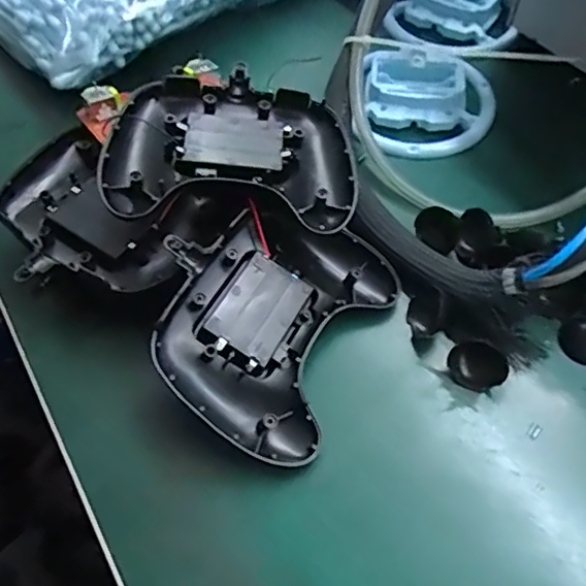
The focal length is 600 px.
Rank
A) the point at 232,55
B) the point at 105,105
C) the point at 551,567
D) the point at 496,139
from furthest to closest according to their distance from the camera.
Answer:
the point at 232,55, the point at 496,139, the point at 105,105, the point at 551,567

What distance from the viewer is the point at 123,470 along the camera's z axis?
0.892 ft

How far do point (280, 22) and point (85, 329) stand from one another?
0.300 meters

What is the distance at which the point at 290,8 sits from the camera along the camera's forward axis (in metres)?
0.471

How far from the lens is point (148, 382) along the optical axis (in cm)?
28.8

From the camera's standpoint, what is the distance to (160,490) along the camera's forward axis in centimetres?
26.7

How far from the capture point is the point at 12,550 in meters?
0.671

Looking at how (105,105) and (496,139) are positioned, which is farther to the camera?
(496,139)

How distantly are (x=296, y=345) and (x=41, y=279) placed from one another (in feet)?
0.440

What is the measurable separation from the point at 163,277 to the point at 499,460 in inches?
6.93

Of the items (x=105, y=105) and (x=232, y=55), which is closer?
(x=105, y=105)

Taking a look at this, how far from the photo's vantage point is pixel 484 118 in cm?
38.7

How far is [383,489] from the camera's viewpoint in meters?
0.256

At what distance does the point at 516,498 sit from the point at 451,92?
9.81 inches

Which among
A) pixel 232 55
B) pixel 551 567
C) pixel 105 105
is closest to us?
pixel 551 567

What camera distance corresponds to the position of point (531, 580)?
24.0 cm

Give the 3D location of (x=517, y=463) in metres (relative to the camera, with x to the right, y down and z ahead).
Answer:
(0.100, 0.076, 0.265)

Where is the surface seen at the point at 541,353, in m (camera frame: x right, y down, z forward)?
(0.122, 0.030, 0.294)

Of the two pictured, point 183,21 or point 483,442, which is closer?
point 483,442

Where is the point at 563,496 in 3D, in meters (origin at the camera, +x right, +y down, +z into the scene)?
(0.117, 0.088, 0.258)

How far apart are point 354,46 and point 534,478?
0.264m

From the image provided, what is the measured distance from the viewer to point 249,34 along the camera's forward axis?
460mm

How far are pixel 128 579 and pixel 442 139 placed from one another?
29.9cm
